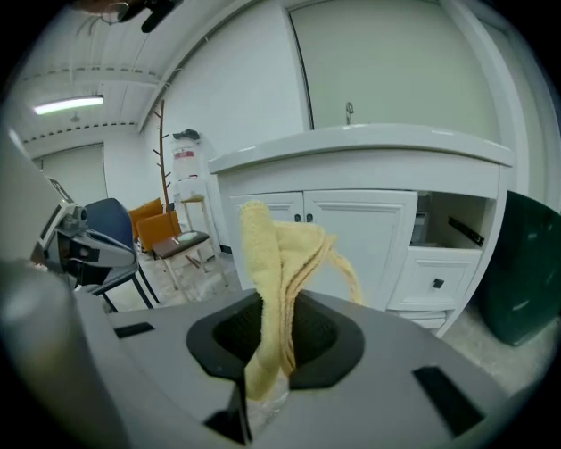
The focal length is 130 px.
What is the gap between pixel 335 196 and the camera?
1.072 ft

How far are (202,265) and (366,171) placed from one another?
1.335m

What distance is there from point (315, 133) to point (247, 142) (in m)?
0.842

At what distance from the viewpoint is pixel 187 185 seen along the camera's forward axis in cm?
112.0

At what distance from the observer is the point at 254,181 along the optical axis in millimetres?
422

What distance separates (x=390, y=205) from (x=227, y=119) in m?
1.297

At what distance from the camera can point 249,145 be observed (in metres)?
0.924

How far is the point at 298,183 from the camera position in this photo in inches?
14.21

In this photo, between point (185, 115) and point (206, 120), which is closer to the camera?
point (206, 120)

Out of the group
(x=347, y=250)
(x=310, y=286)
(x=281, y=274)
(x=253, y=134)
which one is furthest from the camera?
(x=253, y=134)

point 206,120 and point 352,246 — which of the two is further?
point 206,120

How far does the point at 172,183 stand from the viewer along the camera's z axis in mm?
1072

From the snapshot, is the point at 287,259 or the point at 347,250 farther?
the point at 347,250

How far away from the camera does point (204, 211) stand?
2.604 feet

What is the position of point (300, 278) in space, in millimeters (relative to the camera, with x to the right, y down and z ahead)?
(14, 39, 94)

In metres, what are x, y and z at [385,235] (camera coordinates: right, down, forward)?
(0.275, 0.029, 0.298)

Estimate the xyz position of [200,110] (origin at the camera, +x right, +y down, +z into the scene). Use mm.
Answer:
(-856, -1208, 1039)

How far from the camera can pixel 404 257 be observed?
28.5cm

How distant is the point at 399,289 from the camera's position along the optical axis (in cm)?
31.1

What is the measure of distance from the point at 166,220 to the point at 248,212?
6.711 ft

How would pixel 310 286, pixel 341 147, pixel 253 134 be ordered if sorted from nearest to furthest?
pixel 341 147 → pixel 310 286 → pixel 253 134

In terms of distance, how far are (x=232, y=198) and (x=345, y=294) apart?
1.746ft

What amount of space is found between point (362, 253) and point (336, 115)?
89.4cm
